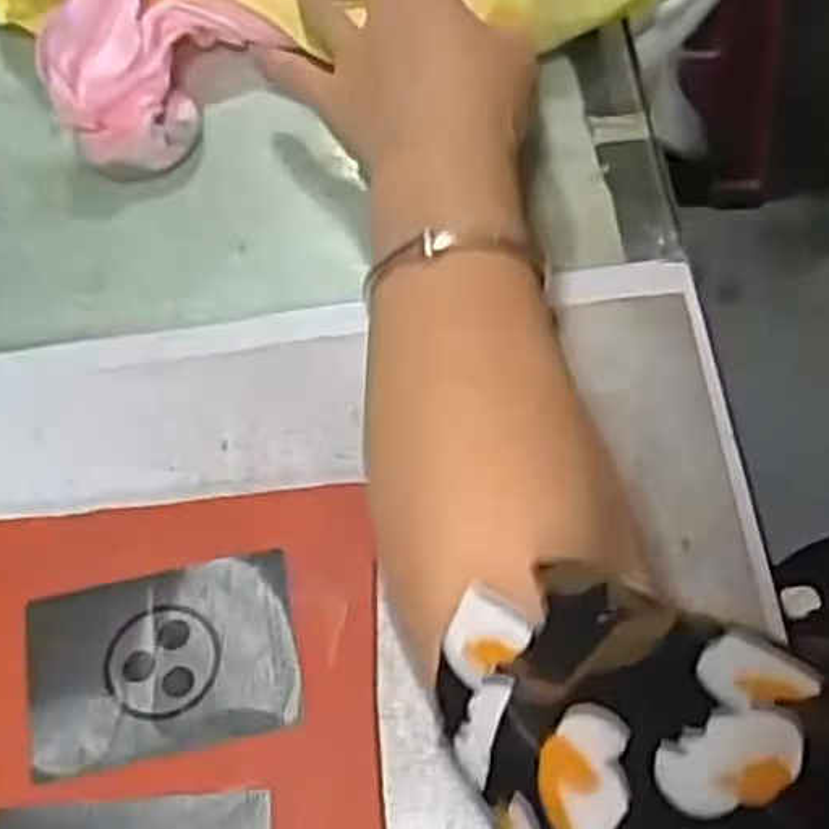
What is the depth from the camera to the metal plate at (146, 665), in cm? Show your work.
Opposite edges: (28, 698), (295, 638)
True span parallel to the image plane ≈ 9.0 cm
Span in the image = √((295 - 28)² + (698 - 638)²) = 274 px
Focal length ≈ 1040 px
Distance from the camera = focal length · true span / span in the image = 1040 · 9.0 / 274 = 34.2 cm
